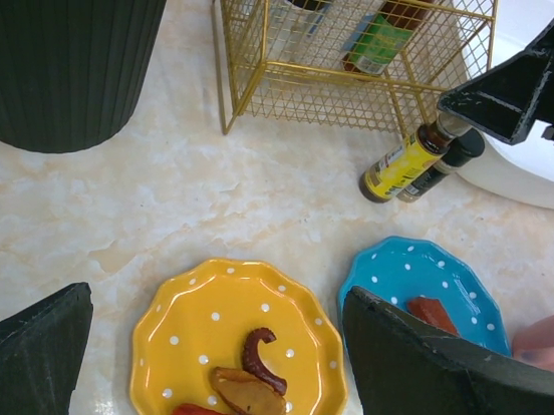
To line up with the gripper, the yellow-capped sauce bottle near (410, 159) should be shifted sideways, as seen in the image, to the left.
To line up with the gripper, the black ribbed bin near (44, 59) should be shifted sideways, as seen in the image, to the right.
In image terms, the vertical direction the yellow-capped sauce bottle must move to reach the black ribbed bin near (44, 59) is up.
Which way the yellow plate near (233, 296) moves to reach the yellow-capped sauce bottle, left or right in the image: right.
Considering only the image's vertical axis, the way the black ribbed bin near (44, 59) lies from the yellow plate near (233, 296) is up.
